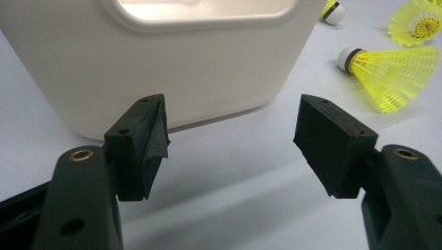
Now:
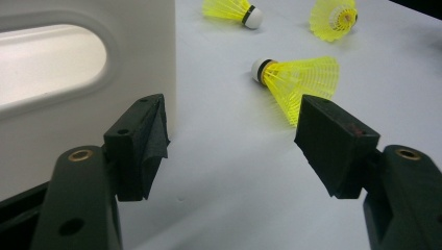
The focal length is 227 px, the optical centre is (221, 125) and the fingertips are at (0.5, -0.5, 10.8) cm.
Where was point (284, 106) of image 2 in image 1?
[372, 93]
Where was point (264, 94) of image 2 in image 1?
[349, 81]
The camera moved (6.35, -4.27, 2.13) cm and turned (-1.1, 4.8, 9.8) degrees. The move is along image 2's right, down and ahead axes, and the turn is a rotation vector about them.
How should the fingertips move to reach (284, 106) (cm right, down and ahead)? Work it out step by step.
In image 1: (372, 93)
Lens distortion: small
Without the rotation = (372, 93) rotated by (1.1, -4.8, -9.8) degrees = (339, 68)
Parallax in x = 339 - 284 = 55 px
Pixels from centre = 339 - 221 = 118 px
Depth = (focal length · move right - pixels from centre · move ahead) / parallax = (227 · 6.35 - 118 · 2.13) / 55 = (1441.45 - 251.34) / 55 = 1190.11 / 55 = 21.6 cm
Right of the camera = (x - centre x) · depth / focal length = (284 - 221) · 21.6 / 227 = 6.0 cm
Down from the camera = (y - centre y) · depth / focal length = (106 - 125) · 21.6 / 227 = -1.8 cm
From the fingertips = (right, down, depth) - fingertips = (6.0, -1.8, 21.6) - (0.5, -0.5, 10.8) = (5.5, -1.3, 10.8) cm
Between the fingers? no
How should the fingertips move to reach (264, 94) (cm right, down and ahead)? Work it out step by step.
In image 1: (349, 81)
Lens distortion: small
Without the rotation = (349, 81) rotated by (1.1, -4.8, -9.8) degrees = (316, 60)
Parallax in x = 316 - 264 = 52 px
Pixels from centre = 316 - 221 = 95 px
Depth = (focal length · move right - pixels from centre · move ahead) / parallax = (227 · 6.35 - 95 · 2.13) / 52 = (1441.45 - 202.35) / 52 = 1239.1 / 52 = 23.8 cm
Right of the camera = (x - centre x) · depth / focal length = (264 - 221) · 23.8 / 227 = 4.5 cm
Down from the camera = (y - centre y) · depth / focal length = (94 - 125) · 23.8 / 227 = -3.3 cm
From the fingertips = (right, down, depth) - fingertips = (4.5, -3.3, 23.8) - (0.5, -0.5, 10.8) = (4.0, -2.8, 13.0) cm
Between the fingers? no
